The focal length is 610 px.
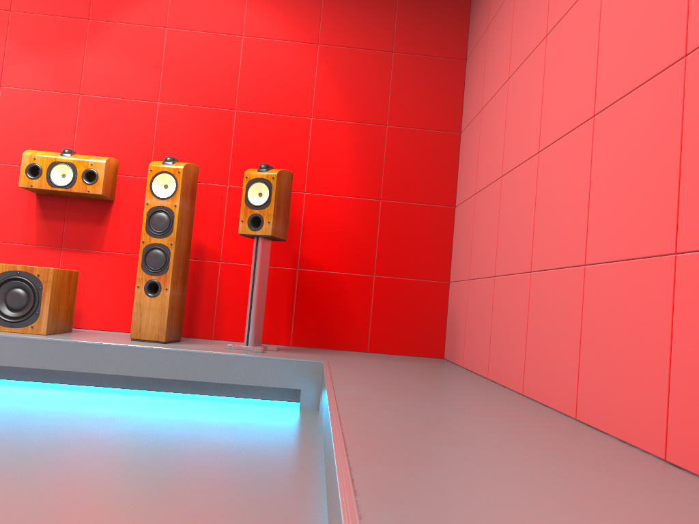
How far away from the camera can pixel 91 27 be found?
3941 millimetres

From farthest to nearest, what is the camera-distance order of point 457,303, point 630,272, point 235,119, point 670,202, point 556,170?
point 235,119, point 457,303, point 556,170, point 630,272, point 670,202

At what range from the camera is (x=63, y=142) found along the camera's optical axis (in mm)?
3888

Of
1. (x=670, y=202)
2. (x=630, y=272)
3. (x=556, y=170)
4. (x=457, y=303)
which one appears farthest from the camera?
(x=457, y=303)

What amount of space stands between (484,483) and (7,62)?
407cm

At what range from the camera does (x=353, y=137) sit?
13.1ft

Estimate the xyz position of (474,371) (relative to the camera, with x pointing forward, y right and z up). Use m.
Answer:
(3.20, 0.66, -0.58)

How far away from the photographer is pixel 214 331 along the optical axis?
12.7 feet

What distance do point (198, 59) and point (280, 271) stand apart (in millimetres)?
1497

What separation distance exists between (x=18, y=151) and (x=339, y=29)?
2219mm

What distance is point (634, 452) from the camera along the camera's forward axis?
1.53m

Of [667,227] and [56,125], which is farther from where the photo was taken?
[56,125]

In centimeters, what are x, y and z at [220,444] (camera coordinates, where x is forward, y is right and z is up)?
(224, -48, -68)

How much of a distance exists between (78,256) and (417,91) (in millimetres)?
2445

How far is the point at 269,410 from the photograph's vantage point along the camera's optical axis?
9.80 feet

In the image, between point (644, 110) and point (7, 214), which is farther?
point (7, 214)

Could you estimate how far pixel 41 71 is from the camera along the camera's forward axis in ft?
12.8

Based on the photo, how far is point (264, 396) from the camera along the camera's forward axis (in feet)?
10.8

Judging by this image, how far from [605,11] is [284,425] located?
203 cm

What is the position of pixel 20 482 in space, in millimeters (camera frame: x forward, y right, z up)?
(1649, -897, -600)

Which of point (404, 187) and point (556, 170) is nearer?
point (556, 170)

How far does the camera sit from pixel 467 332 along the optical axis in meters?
3.41

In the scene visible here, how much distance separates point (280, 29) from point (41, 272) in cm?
214
